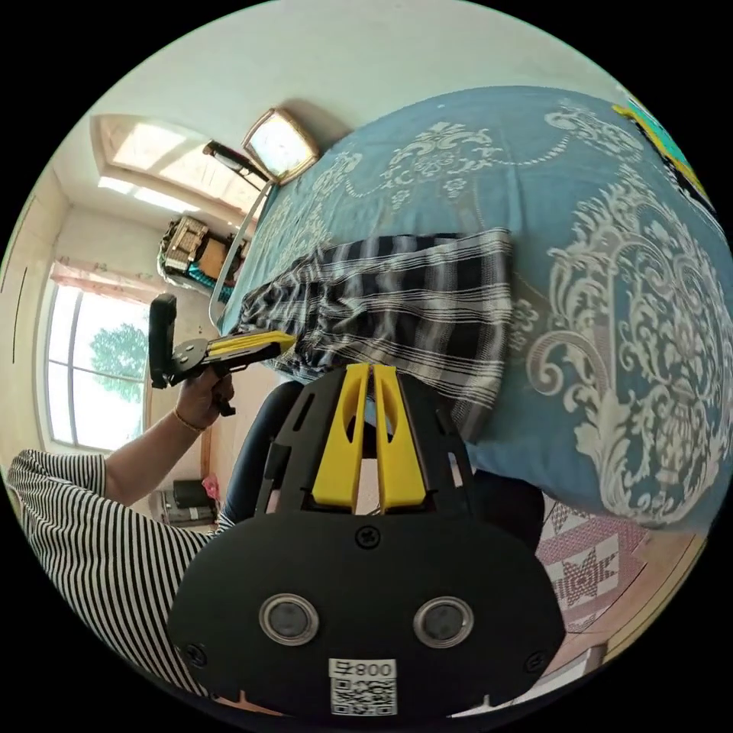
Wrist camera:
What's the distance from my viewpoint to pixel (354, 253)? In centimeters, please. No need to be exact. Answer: About 42 cm from the camera.
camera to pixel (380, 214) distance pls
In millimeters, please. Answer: Looks like 418 mm.
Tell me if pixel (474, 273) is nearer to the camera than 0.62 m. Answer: yes
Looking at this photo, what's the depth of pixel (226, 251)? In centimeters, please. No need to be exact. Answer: Roughly 214 cm from the viewpoint.
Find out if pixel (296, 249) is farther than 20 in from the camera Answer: yes
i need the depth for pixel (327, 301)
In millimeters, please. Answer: Roughly 425 mm from the viewpoint.
